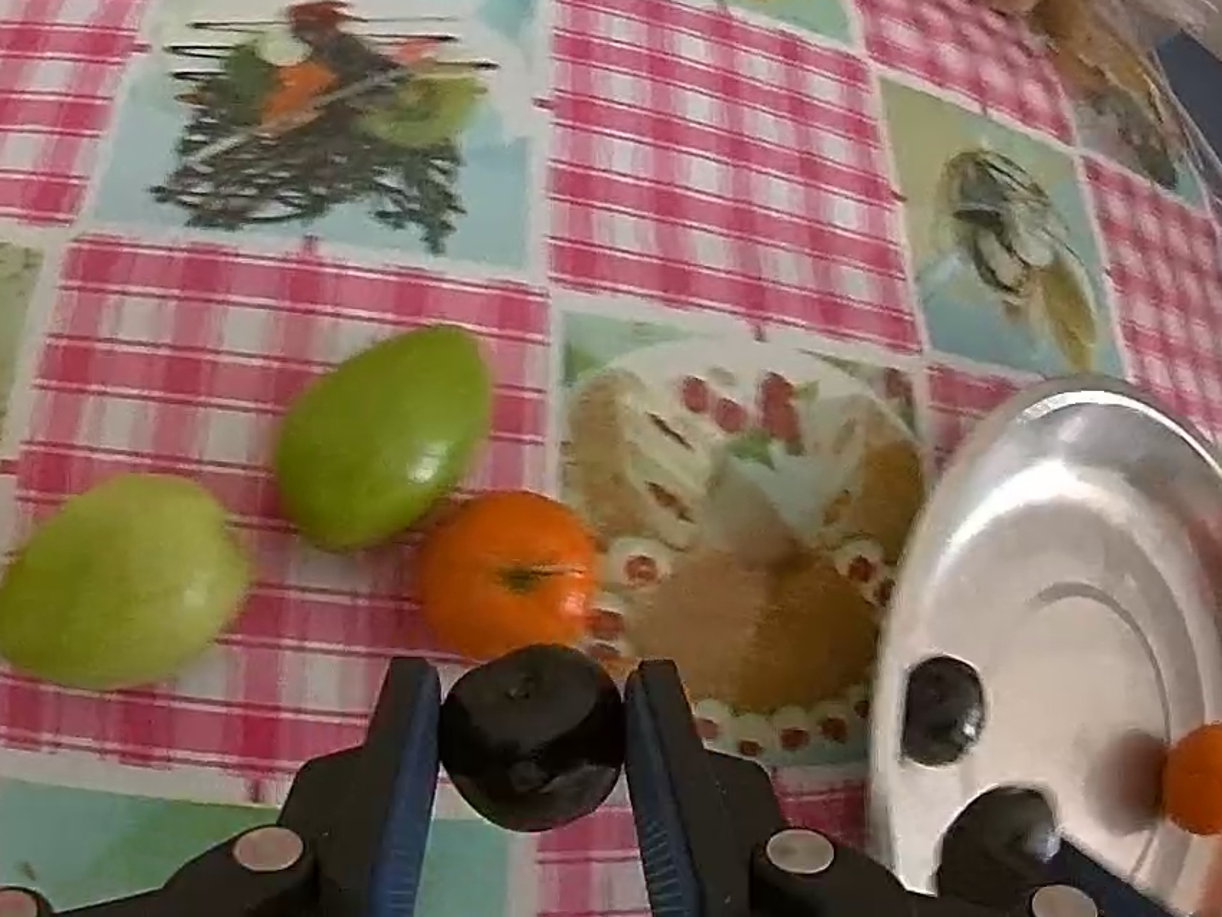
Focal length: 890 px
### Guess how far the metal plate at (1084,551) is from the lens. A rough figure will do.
25 centimetres

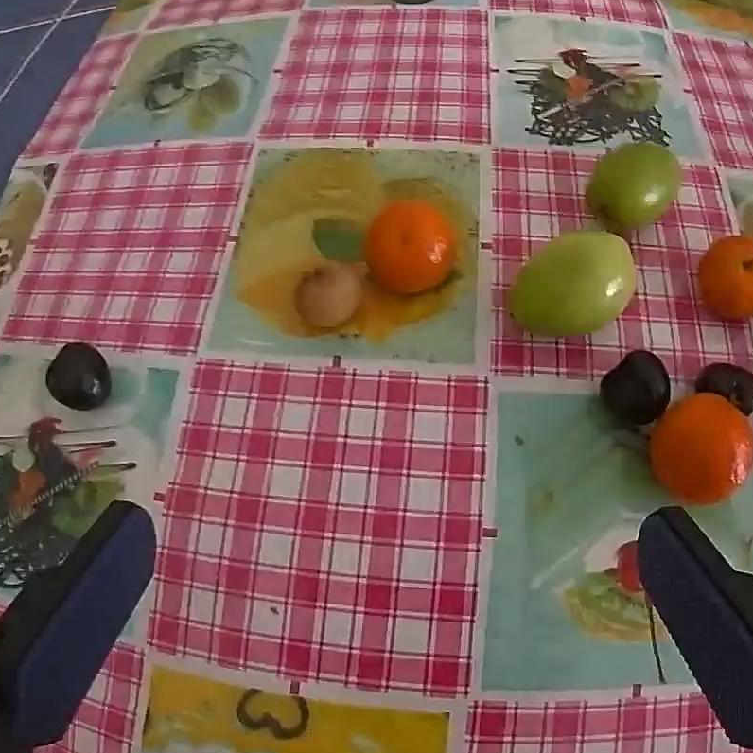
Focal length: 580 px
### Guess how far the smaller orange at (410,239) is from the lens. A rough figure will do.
22 centimetres

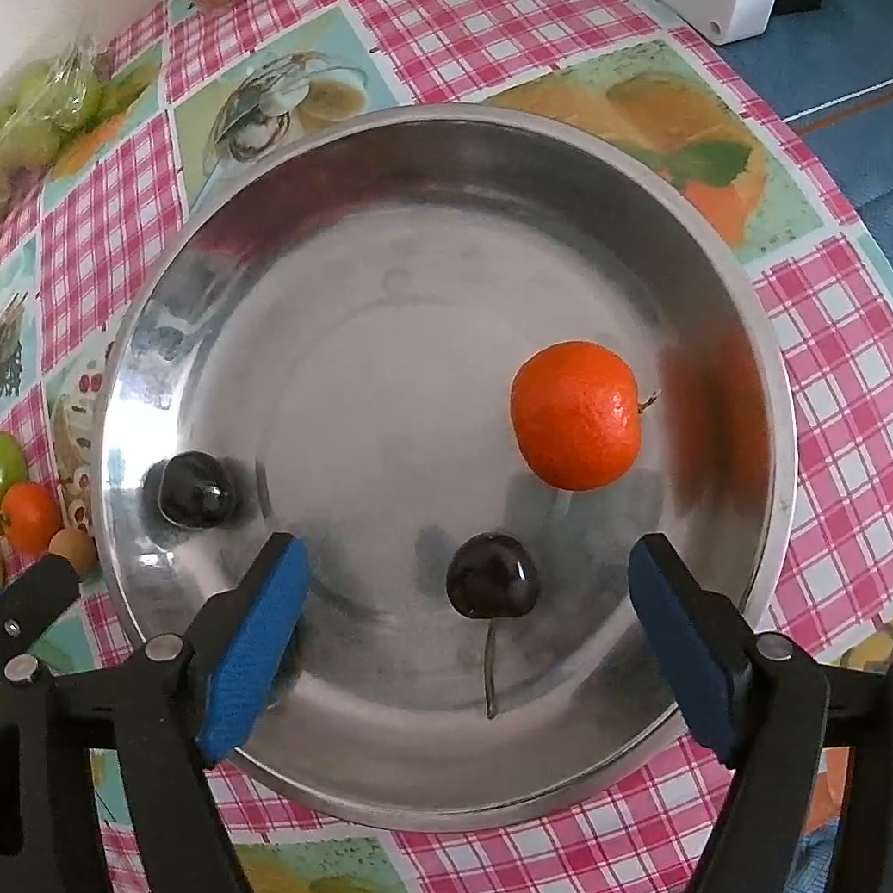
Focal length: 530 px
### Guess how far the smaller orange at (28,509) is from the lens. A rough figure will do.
18 centimetres

